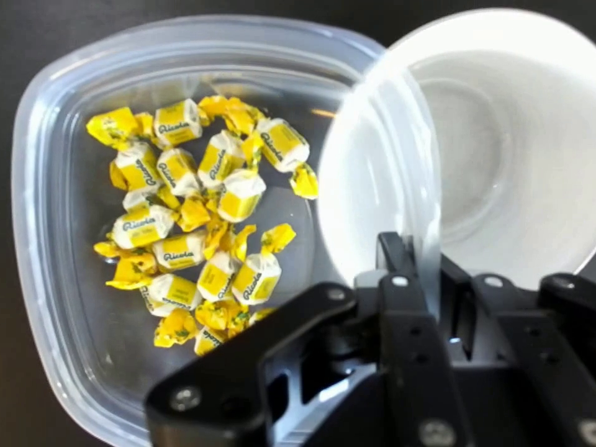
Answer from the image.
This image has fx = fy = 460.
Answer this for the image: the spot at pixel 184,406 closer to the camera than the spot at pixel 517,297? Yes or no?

Yes.

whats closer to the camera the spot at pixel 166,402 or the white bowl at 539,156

The spot at pixel 166,402.

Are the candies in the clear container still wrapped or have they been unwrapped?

Still wrapped

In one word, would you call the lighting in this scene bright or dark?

Bright

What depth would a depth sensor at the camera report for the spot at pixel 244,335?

10.4 cm.

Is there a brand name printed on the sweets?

Yes, the sweets have the name Ricola printed on them.

